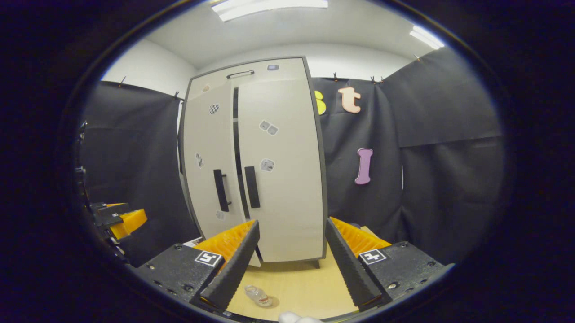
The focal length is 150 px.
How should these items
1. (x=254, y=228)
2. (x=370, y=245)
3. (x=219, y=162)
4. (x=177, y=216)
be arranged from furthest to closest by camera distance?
(x=177, y=216)
(x=219, y=162)
(x=254, y=228)
(x=370, y=245)

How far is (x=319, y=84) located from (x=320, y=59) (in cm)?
39.4

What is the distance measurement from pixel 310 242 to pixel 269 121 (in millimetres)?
500

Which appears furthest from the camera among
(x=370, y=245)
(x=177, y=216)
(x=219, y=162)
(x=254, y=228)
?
(x=177, y=216)

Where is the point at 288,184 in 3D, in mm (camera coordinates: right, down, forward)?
(2, 70, 439)

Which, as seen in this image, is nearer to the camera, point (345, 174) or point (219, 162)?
point (219, 162)

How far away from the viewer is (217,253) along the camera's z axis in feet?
0.25

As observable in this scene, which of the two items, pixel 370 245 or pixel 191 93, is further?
pixel 191 93

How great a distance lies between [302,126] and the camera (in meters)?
0.44

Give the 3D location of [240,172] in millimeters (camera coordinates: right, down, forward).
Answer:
(-150, 26, 437)

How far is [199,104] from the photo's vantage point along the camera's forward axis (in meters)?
0.42

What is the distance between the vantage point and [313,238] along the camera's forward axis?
0.46 metres

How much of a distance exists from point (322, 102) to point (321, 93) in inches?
3.50

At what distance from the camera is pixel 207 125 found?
42.0cm

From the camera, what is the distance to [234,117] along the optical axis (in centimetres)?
42.9

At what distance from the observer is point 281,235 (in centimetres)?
44.7

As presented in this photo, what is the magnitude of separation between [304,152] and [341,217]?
0.91 meters

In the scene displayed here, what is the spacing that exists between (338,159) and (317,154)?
2.184 ft

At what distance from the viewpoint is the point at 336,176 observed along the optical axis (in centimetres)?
105.8

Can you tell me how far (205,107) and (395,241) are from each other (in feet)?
6.05

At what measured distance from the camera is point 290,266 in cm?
59.7

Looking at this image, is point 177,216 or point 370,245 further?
point 177,216

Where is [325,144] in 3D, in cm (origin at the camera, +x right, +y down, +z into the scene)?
(28.3, -17.3, 104.1)
